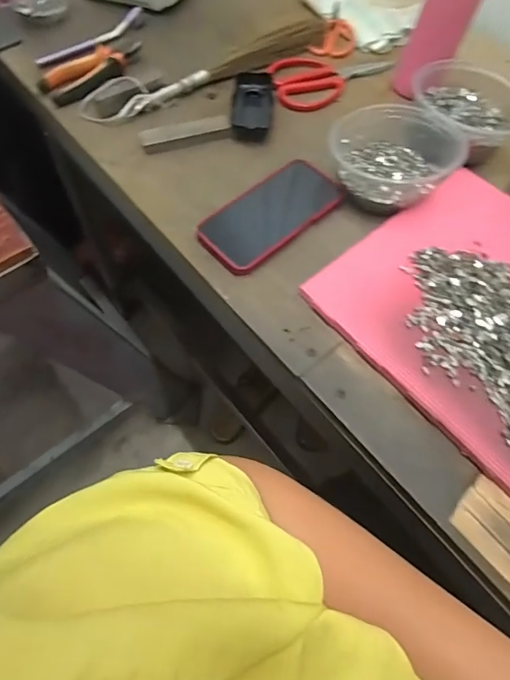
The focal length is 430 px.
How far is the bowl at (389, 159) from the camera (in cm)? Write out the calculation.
Edge pixels: (328, 151), (469, 151)
Physical size across the view ≈ 16.0 cm
Size in pixels = 469 − 328 = 141 px
Depth = focal length × physical size / size in pixels = 430 × 16.0 / 141 = 48.8 cm
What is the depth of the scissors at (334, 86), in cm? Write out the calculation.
Edge pixels: (269, 67), (386, 71)
Physical size across the view ≈ 16.2 cm
Size in pixels = √((386 − 269)² + (71 − 67)²) = 117 px
Depth = focal length × physical size / size in pixels = 430 × 16.2 / 117 = 59.5 cm
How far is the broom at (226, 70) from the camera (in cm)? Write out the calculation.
Edge pixels: (81, 115), (325, 24)
Physical size across the view ≈ 36.1 cm
Size in pixels = √((325 − 81)² + (115 − 24)²) = 260 px
Depth = focal length × physical size / size in pixels = 430 × 36.1 / 260 = 59.7 cm
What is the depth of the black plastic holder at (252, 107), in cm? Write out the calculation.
Edge pixels: (257, 72), (251, 142)
Physical size across the view ≈ 9.2 cm
Size in pixels = √((257 − 251)² + (142 − 72)²) = 70 px
Depth = focal length × physical size / size in pixels = 430 × 9.2 / 70 = 56.5 cm
